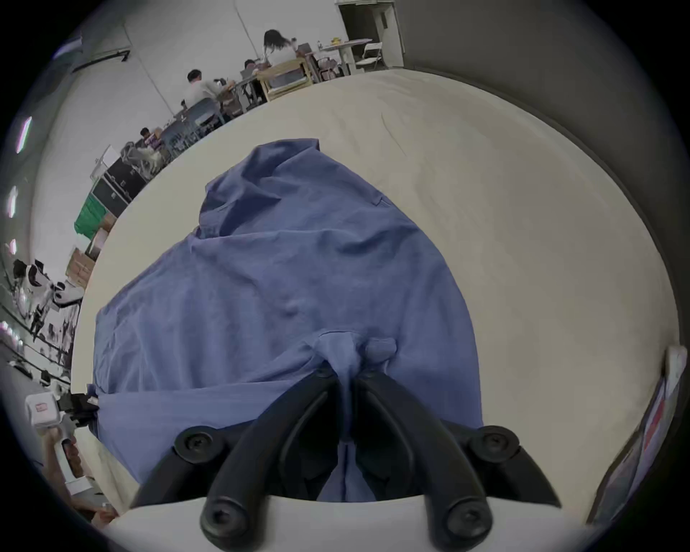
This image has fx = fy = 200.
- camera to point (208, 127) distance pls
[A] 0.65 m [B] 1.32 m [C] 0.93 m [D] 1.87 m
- D
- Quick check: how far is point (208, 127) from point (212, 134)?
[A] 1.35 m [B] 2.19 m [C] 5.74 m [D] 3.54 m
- B
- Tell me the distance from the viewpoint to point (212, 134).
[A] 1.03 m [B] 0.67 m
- B
